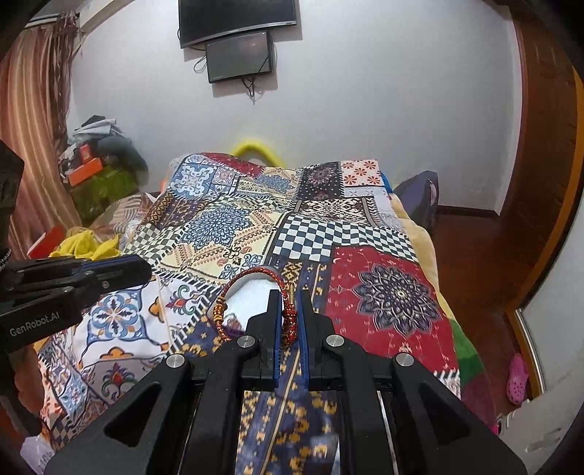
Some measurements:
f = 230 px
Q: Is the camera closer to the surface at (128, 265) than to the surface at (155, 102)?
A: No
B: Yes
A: B
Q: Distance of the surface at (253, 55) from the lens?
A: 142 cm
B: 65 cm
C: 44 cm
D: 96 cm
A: D
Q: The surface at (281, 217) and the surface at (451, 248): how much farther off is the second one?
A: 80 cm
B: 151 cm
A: A
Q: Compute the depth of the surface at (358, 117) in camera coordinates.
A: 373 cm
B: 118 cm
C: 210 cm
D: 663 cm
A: B
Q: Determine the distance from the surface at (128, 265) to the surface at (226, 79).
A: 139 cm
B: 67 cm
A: A
